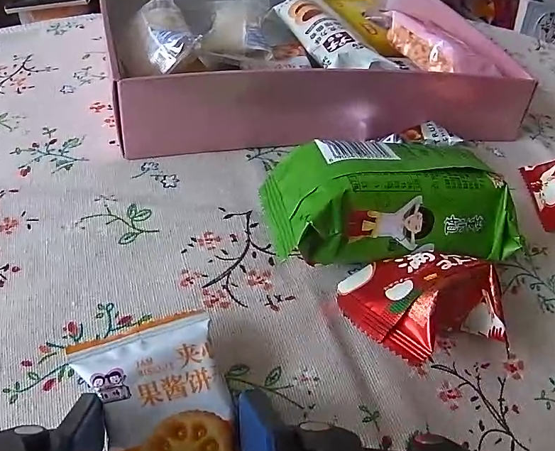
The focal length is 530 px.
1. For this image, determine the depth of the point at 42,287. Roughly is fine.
7 inches
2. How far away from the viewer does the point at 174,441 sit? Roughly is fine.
5 inches
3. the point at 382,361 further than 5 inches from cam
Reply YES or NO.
YES
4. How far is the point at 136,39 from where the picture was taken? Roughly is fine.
11 inches
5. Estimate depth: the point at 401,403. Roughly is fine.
7 inches
